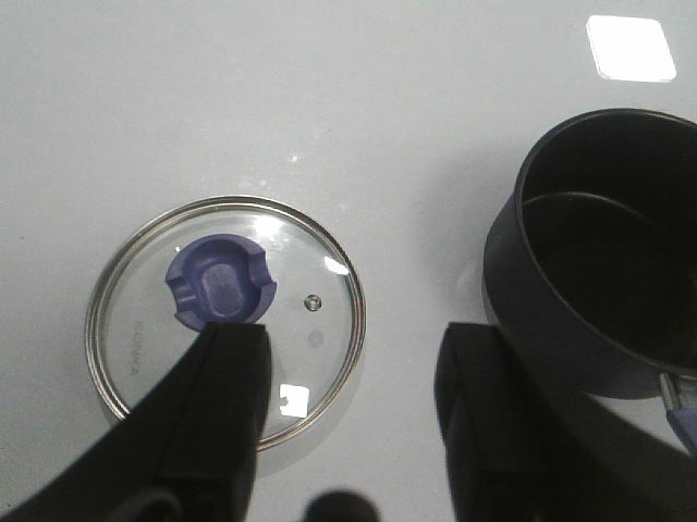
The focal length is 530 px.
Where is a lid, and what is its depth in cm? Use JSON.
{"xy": [229, 258], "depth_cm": 31.0}
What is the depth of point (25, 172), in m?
0.39
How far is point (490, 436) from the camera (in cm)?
8.3
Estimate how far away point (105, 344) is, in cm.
33.4
